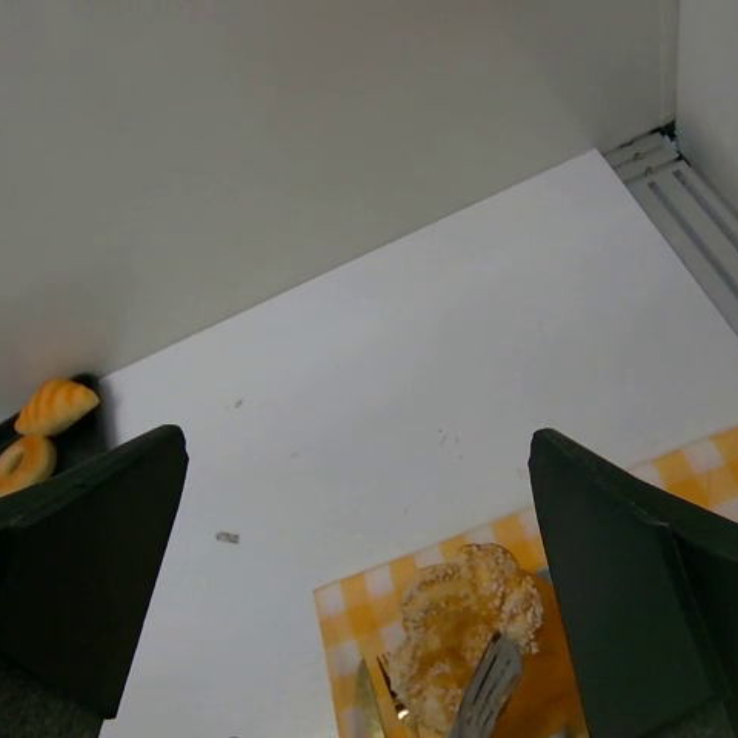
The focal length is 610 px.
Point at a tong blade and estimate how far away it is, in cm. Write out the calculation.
Pixel: (488, 684)
Endpoints: (469, 682), (507, 700)
Size in pixels = √((507 − 469)² + (700 − 682)²) = 42 px
True size ≈ 2.7 cm
Depth = focal length × true size / size in pixels = 610 × 2.7 / 42 = 39.2 cm
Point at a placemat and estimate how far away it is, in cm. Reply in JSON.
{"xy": [355, 612], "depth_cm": 55.1}
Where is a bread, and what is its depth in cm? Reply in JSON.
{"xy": [465, 631], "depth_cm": 41.1}
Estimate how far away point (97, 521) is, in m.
0.107
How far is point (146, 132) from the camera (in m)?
0.593
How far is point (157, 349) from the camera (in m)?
0.849
